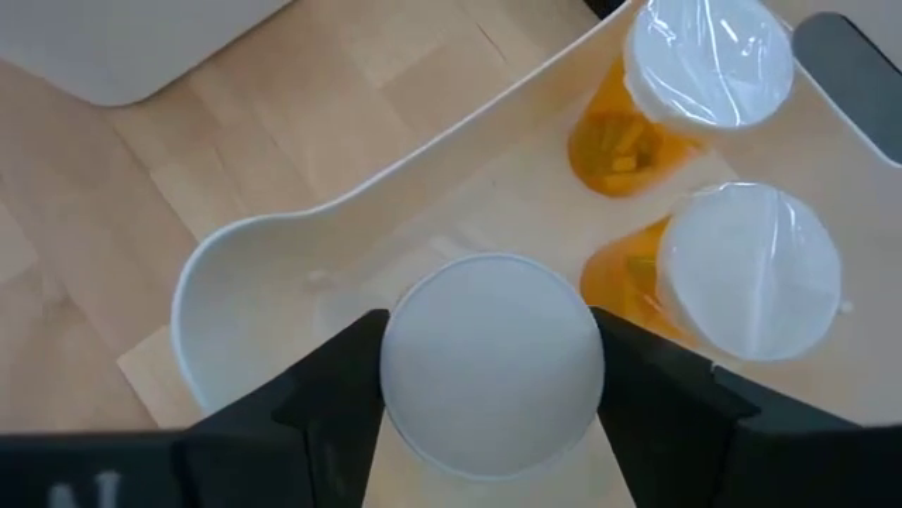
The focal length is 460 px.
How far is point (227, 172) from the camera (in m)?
0.18
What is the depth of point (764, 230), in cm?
10.9
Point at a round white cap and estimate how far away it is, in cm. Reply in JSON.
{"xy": [709, 50], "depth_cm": 11.9}
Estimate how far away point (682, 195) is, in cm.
18.4
